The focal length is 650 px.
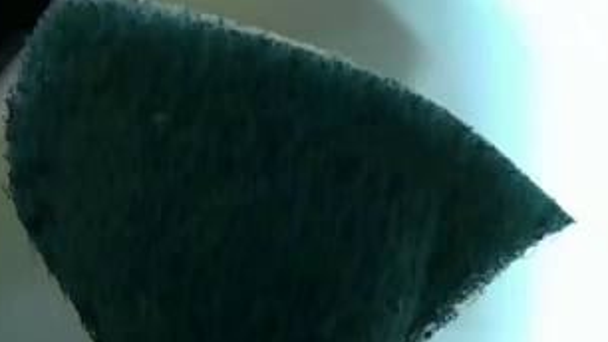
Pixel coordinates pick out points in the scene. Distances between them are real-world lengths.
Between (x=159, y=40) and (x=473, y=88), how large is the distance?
0.240 ft

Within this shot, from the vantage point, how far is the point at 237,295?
71mm

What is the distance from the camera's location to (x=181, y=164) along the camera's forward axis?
0.070 m

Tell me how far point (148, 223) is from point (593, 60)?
0.100 meters

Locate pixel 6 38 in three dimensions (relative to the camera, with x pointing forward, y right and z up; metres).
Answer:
(0.108, -0.052, 0.023)

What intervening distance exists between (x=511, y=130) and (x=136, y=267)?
0.272 feet

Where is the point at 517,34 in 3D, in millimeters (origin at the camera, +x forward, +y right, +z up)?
(128, 41, 26)

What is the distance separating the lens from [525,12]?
0.128m

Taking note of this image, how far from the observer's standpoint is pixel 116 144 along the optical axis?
7.0cm

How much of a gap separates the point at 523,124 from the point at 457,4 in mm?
26

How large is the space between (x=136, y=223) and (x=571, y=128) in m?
0.094

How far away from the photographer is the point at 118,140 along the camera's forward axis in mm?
70

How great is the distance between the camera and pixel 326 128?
0.235 feet

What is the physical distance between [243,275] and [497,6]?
0.083 m

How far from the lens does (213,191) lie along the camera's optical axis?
7.0 cm

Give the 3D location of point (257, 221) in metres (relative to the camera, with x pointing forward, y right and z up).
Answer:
(0.071, -0.005, -0.006)

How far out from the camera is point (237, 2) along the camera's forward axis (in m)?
0.114

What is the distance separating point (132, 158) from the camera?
0.229ft
